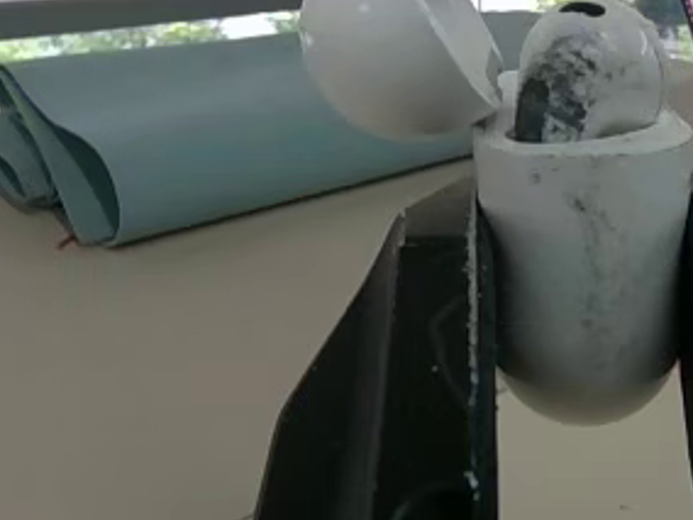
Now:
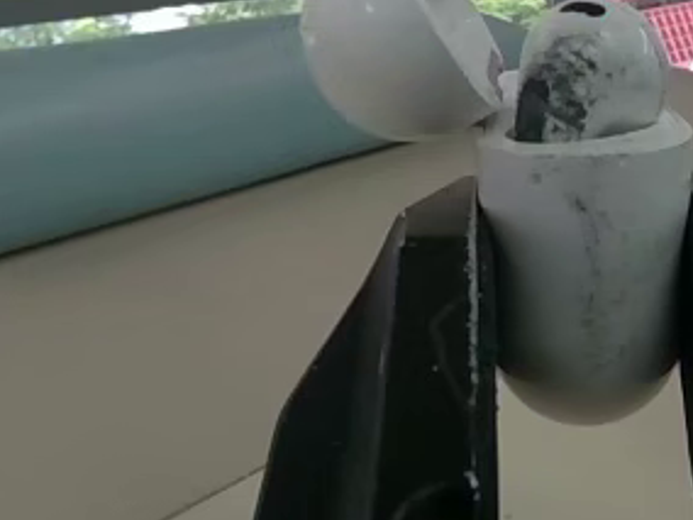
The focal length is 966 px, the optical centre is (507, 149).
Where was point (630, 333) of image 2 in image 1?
on the gripper
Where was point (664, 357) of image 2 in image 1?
on the gripper
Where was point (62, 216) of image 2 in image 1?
[188, 206]
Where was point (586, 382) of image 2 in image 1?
on the gripper
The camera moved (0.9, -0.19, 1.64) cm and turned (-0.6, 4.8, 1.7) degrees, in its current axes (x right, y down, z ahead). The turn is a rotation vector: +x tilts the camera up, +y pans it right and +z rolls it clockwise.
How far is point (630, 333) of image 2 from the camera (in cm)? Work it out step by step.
In image 1: it moves with the camera, so can't triangulate
Estimated depth ≈ 8.3 cm
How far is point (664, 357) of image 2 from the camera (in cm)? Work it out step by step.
In image 1: it moves with the camera, so can't triangulate
Estimated depth ≈ 8.7 cm
